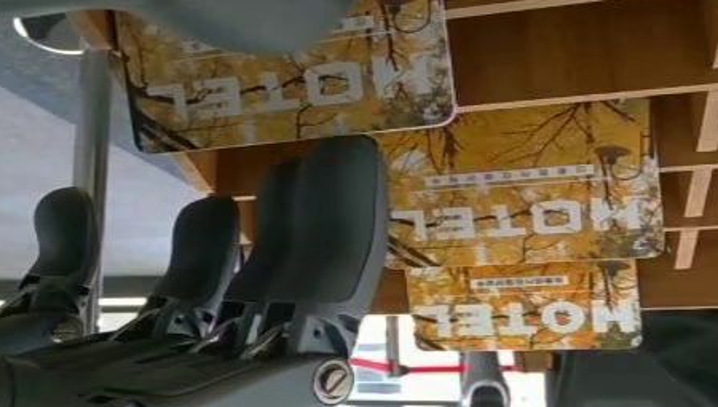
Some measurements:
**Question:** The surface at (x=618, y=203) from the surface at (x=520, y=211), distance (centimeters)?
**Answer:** ~2.1 centimeters

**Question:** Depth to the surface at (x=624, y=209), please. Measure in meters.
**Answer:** ~0.170 meters

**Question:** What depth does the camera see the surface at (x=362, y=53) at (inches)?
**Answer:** ~5.4 inches

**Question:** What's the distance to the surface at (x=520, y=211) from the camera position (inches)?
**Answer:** ~6.7 inches

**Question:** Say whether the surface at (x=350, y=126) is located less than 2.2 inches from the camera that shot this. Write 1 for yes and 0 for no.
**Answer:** 0

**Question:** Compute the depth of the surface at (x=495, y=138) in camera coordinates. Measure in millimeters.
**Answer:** ~171 millimeters

